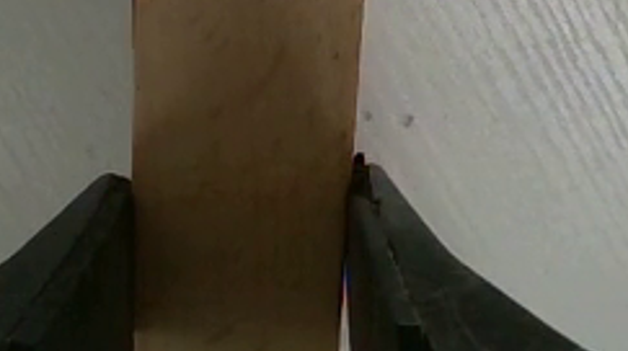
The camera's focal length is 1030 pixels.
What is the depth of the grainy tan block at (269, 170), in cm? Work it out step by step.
Physical span ~ 2.9 cm
Edges: (132, 162), (346, 176)
Span in pixels = sqrt((346 - 132)**2 + (176 - 162)**2) = 214 px
Distance from the camera = focal length * physical span / span in pixels = 1030 * 2.9 / 214 = 14.0 cm
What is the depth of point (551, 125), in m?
0.17
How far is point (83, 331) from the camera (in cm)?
10.6
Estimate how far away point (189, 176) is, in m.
0.14
